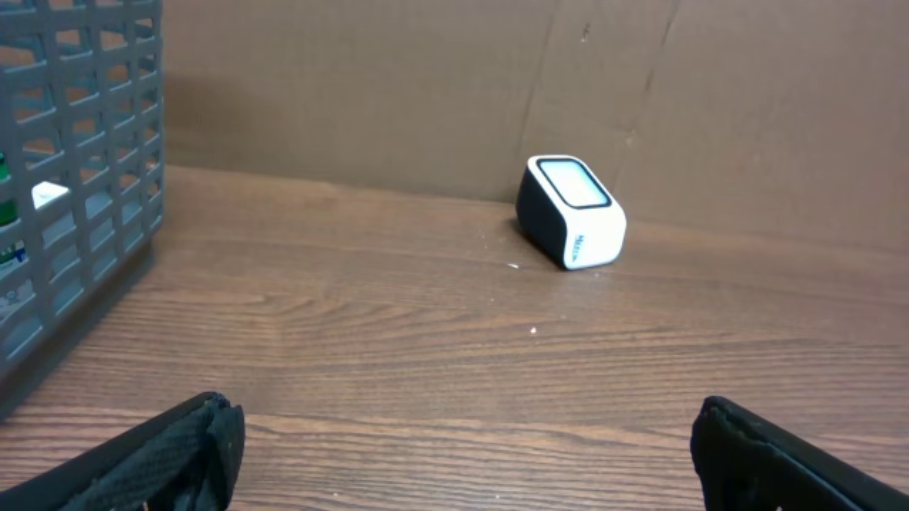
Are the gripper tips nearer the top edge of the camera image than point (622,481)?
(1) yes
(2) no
1
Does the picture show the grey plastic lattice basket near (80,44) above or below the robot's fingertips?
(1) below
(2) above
2
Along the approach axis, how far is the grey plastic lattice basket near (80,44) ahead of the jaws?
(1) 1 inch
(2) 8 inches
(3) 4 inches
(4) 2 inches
2
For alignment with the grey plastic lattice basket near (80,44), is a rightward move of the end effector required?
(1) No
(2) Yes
1
